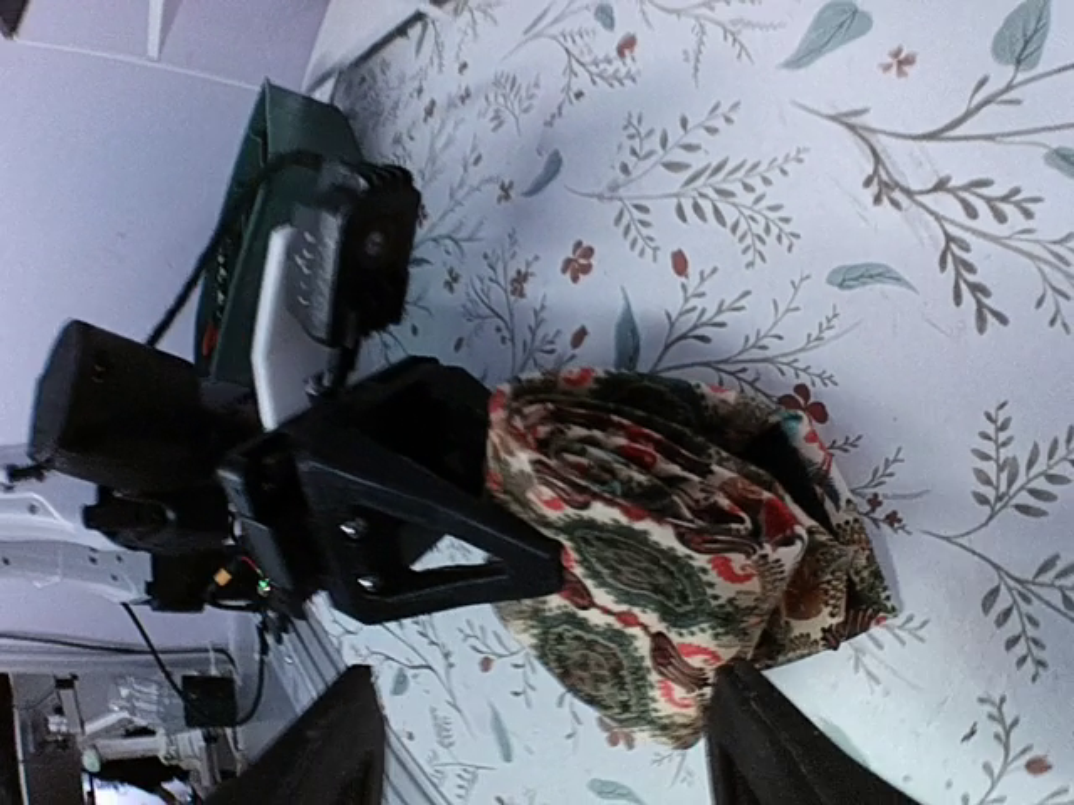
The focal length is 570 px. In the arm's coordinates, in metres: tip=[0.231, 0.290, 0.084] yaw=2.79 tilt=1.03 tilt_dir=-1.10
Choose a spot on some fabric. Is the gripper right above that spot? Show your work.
Fabric: at (695, 502)
Where the gripper would land: (673, 650)
Offset right in the picture ~ 0.006 m
Offset up in the picture ~ 0.033 m
Picture right, in the arm's axes = (cos(yaw), sin(yaw)) = (cos(2.79), sin(2.79)) = (-0.939, 0.344)
Picture up, in the arm's axes = (-sin(yaw), cos(yaw)) = (-0.344, -0.939)
Move = offset right * picture right + offset up * picture up = 0.006 * (-0.939, 0.344) + 0.033 * (-0.344, -0.939) = (-0.017, -0.029) m
New position = tip + move = (0.231, 0.290) + (-0.017, -0.029) = (0.214, 0.261) m
Distance to move = sqrt((-0.017)**2 + (-0.029)**2) = 0.034 m
Lined up (within 0.02 m)? 0.034 >= 0.02, so no
